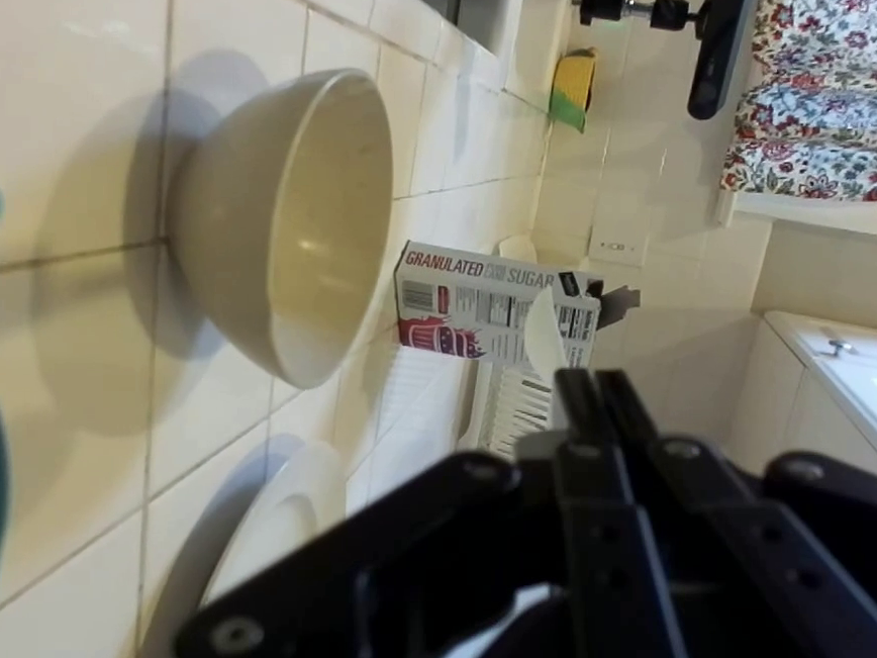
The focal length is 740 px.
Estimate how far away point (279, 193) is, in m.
0.23
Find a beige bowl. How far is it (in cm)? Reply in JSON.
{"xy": [294, 282], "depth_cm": 33.4}
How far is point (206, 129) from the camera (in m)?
0.29
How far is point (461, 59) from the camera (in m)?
0.66
